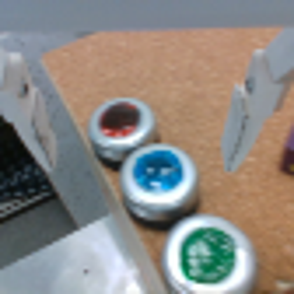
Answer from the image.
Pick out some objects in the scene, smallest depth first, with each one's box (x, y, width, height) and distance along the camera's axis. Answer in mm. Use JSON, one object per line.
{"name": "silver button with green top", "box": [161, 214, 95, 80], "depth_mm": 262}
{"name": "silver button with blue top", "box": [119, 144, 81, 76], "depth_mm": 304}
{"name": "silver button with red top", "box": [88, 98, 70, 63], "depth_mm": 350}
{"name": "black keyboard", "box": [0, 119, 56, 101], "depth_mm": 1910}

